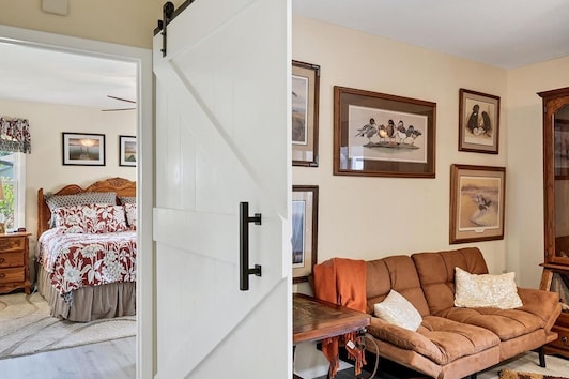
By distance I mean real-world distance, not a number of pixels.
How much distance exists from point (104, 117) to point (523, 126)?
18.0 feet

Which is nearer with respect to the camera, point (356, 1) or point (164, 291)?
point (164, 291)

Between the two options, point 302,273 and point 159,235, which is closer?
point 159,235

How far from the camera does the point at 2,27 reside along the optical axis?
2283 millimetres

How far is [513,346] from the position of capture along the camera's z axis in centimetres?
307

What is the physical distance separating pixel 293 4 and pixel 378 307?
2.07 metres

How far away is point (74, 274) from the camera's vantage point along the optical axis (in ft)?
14.6

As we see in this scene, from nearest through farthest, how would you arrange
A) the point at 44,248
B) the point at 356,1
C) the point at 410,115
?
the point at 356,1 < the point at 410,115 < the point at 44,248

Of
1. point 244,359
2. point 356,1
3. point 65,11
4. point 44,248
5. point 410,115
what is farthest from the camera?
point 44,248

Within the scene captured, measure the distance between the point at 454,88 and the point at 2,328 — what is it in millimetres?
4747

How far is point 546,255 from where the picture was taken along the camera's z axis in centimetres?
391

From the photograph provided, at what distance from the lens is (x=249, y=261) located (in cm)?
174

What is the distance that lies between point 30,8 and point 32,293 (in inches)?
176

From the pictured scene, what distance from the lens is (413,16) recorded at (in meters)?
3.27

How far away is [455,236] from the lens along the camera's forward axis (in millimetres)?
4174

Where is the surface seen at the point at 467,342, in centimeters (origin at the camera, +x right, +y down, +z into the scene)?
(111, 93, 279)

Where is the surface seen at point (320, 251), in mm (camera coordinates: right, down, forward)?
(259, 446, 3323)

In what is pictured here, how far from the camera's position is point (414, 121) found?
3.86m

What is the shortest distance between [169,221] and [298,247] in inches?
42.0

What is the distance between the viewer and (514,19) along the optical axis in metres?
3.34

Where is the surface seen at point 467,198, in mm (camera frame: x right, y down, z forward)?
(1697, 85, 4274)

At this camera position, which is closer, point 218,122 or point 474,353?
point 218,122

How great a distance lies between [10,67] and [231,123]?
3687mm
